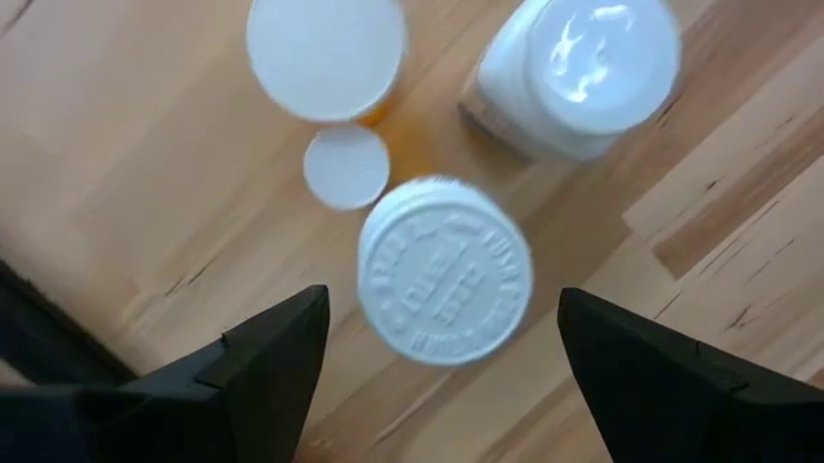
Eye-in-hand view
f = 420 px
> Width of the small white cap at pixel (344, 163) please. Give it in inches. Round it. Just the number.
1
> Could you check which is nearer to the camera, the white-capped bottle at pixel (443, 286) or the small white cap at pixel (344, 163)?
white-capped bottle
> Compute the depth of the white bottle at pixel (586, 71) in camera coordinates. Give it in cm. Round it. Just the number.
11
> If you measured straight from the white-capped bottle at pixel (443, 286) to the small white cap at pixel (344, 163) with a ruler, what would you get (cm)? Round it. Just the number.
6
